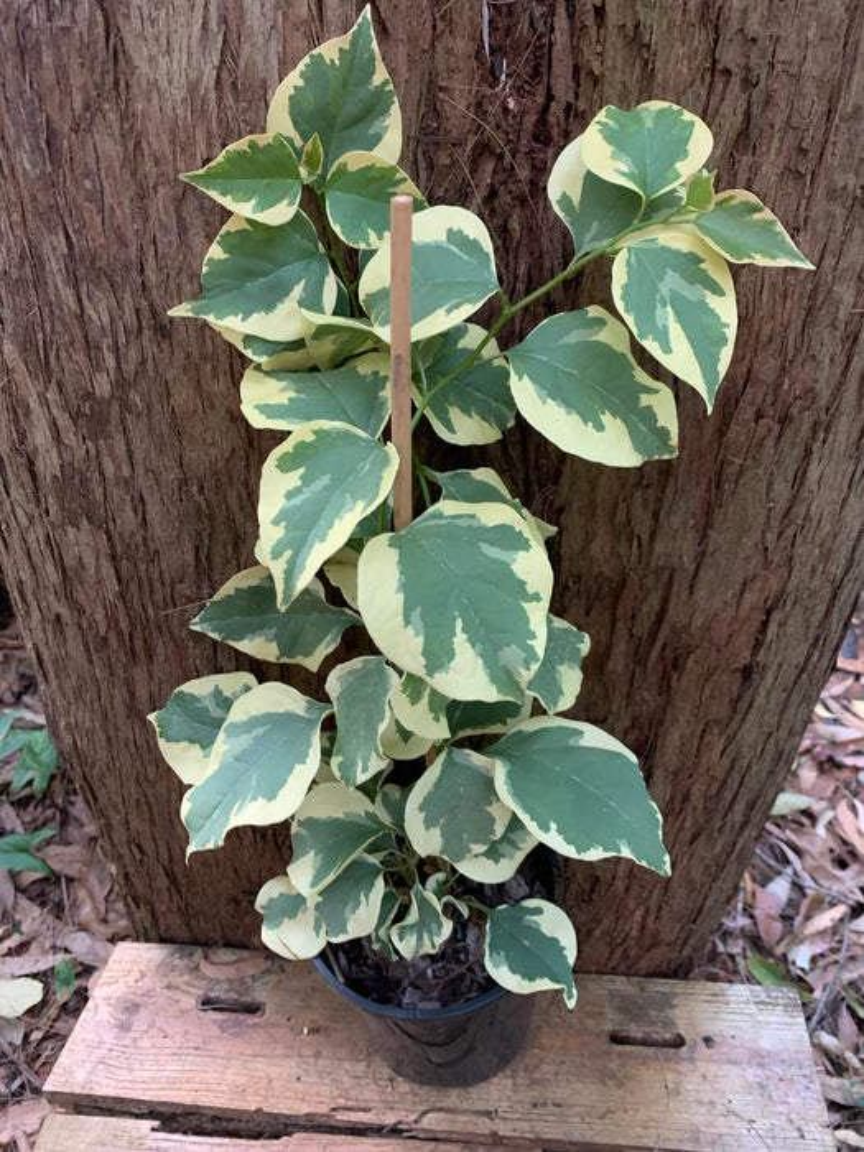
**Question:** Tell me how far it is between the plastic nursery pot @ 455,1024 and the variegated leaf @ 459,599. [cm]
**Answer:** 35.8 cm

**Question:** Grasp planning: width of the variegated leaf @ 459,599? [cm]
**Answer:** 8.4 cm

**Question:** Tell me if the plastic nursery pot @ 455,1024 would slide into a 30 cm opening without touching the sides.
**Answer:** yes

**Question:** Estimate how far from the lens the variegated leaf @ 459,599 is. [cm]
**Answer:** 53.3 cm

